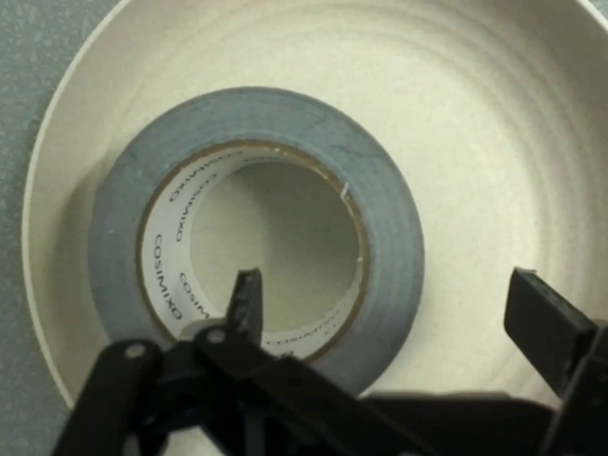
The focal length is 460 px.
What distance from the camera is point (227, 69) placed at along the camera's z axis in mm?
210

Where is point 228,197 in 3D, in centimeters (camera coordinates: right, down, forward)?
(-3.4, -1.4, 20.9)

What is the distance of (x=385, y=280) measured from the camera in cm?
16.0

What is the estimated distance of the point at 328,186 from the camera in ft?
0.679

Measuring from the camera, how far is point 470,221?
20.2cm

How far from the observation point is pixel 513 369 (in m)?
0.196

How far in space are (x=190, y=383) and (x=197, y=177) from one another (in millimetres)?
92

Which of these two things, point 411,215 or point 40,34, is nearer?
point 411,215

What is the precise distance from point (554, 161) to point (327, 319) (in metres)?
0.113

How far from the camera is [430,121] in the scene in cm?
20.3

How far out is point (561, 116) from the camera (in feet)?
0.616

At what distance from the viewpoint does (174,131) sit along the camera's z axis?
17.1 centimetres

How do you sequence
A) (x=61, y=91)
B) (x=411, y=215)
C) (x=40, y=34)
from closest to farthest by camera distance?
(x=411, y=215), (x=61, y=91), (x=40, y=34)

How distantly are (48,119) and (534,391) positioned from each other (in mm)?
232

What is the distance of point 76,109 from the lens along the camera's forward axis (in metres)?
0.199

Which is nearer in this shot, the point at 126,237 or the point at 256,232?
the point at 126,237

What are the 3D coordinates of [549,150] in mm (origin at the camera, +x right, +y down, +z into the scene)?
(100, -32, 192)

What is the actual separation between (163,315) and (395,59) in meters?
0.144

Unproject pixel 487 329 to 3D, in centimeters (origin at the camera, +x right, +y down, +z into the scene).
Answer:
(7.8, 4.4, 20.1)

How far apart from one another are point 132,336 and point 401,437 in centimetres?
12.2

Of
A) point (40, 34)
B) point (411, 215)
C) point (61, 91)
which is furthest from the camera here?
point (40, 34)

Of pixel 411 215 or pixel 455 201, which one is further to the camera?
pixel 455 201

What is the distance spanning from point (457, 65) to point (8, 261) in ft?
0.747
